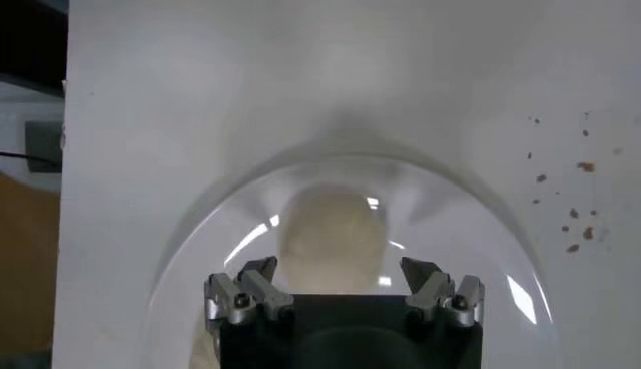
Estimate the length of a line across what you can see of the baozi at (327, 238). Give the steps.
Actual size ≈ 8.8 cm
Edge pixels: (277, 238), (387, 238)
Apparent size = 387 - 277 = 110 px
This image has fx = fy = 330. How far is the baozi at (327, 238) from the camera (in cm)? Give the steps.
Distance from the camera = focal length * actual size / apparent size = 330 * 8.8 / 110 = 26.4 cm
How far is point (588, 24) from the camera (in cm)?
29.5
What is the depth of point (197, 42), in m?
0.285
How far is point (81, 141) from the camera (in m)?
0.277
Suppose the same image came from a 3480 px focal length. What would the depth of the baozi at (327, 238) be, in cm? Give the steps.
Distance from the camera = focal length * actual size / apparent size = 3480 * 8.8 / 110 = 278.4 cm
